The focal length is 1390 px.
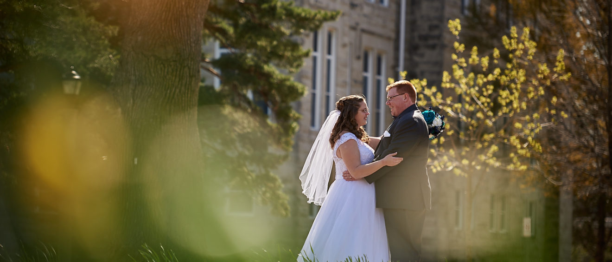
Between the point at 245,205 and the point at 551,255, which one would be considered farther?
the point at 551,255

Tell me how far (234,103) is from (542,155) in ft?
21.5

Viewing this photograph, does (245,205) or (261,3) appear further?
(245,205)

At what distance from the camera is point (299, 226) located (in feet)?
124

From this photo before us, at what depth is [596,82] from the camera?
1054 inches

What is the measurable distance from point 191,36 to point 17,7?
6.74 ft

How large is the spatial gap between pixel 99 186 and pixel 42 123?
6.36ft

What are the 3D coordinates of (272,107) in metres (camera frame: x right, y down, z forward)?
(-0.67, -0.48, 28.06)

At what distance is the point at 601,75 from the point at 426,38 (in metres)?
22.2

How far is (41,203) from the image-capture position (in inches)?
935

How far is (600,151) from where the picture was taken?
2620 centimetres

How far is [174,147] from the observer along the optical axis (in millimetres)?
16311

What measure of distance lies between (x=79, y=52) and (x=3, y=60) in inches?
48.5

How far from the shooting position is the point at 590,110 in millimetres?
26395

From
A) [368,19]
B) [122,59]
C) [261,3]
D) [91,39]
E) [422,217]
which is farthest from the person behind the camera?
[368,19]

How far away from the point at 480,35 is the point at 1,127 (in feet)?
103

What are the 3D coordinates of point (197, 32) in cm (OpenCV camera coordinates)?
(-131, -119, 1682)

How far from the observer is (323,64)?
40844mm

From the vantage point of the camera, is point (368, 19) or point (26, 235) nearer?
point (26, 235)

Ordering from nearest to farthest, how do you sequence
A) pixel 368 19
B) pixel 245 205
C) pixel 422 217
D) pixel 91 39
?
pixel 422 217 < pixel 91 39 < pixel 245 205 < pixel 368 19

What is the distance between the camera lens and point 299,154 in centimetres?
3873

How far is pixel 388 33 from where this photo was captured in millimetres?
47457

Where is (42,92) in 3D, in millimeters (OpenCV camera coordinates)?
(-4039, -586, 21331)
